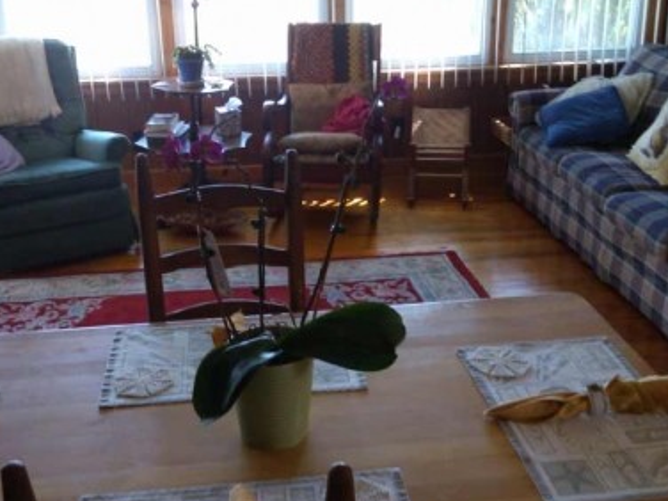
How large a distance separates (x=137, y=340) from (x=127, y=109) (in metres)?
3.40

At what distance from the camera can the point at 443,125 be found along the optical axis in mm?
4903

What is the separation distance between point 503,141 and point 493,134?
391 mm

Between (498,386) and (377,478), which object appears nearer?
(377,478)

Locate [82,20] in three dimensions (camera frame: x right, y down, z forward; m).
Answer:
(-1.37, -1.25, 4.69)

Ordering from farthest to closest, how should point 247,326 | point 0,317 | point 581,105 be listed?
point 581,105, point 0,317, point 247,326

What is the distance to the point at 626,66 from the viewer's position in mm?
4566

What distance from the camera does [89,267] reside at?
3.96 metres

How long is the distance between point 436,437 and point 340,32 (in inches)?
140

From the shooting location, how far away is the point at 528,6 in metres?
4.94

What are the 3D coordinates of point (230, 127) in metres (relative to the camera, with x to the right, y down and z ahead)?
(-0.53, -0.63, 4.39)

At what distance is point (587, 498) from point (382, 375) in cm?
45

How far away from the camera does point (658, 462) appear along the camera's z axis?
136 centimetres

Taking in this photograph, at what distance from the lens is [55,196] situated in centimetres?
387

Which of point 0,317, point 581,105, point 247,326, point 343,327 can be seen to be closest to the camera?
point 343,327

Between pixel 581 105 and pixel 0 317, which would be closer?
pixel 0 317

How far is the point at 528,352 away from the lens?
1.69 meters

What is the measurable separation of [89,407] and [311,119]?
337 centimetres

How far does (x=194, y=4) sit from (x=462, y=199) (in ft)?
5.74

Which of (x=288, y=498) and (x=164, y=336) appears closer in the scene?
(x=288, y=498)

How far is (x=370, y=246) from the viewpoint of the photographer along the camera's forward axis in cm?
418

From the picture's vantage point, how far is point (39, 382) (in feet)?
5.26

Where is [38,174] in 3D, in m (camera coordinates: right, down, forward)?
(-1.32, -0.34, 3.84)
